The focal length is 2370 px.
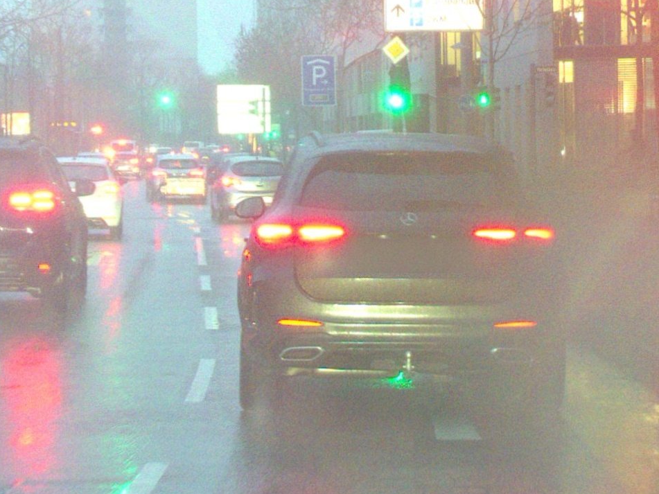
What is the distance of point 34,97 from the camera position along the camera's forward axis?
20987mm

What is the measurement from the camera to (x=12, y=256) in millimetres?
21019

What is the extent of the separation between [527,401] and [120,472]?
2.16 metres

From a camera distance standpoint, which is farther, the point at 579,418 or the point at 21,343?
the point at 21,343

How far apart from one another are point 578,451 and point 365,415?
1136 mm

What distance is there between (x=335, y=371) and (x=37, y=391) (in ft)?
29.6

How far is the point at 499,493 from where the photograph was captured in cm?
1245

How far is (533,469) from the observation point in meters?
12.4

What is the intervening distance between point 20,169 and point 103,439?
8.51 m

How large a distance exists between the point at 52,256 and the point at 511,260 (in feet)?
30.3

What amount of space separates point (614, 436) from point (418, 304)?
4.14 ft

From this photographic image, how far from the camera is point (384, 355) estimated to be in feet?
40.9

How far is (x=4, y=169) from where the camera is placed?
69.0ft

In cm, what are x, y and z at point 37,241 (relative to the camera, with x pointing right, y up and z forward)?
(-257, 5, 2104)

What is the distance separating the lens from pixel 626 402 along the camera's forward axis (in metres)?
12.5

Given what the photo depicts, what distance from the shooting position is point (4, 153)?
21043mm

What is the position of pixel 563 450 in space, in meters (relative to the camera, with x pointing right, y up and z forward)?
(1.22, -1.06, 12.43)

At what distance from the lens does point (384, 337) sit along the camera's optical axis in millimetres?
12490

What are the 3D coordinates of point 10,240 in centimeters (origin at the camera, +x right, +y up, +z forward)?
(-279, 7, 2097)

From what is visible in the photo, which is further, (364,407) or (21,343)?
(21,343)

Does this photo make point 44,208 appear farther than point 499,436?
Yes
